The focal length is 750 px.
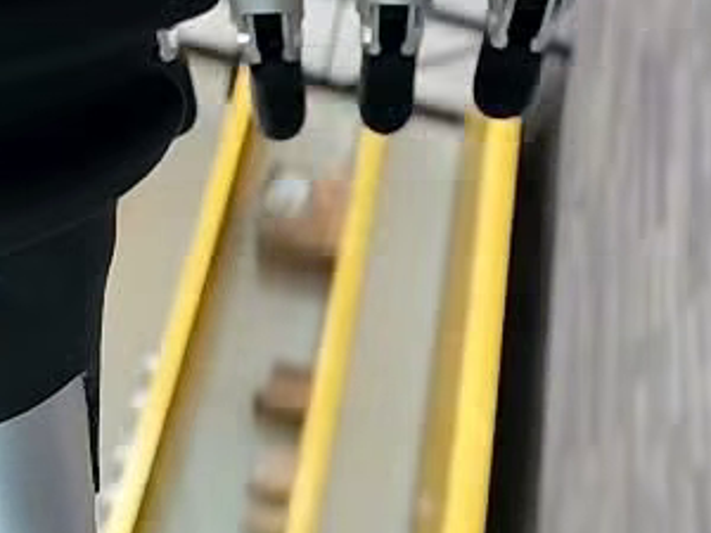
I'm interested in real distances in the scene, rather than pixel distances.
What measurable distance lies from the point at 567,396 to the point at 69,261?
4.765ft

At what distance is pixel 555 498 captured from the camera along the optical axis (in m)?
1.39

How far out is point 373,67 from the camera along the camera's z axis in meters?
0.17

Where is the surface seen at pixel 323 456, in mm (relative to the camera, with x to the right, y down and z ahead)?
(-68, 401, 1584)

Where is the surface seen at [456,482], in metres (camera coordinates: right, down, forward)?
(0.195, 0.419, 1.460)

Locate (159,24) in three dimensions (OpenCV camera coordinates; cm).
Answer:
(-1.7, -2.0, 6.3)

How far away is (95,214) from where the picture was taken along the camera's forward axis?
73 millimetres

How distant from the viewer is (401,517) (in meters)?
1.56

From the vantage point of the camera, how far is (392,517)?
61.39 inches

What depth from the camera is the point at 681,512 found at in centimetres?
106.2

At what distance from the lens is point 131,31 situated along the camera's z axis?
61 millimetres

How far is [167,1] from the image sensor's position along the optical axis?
0.06m

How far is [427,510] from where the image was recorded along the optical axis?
155.5 centimetres
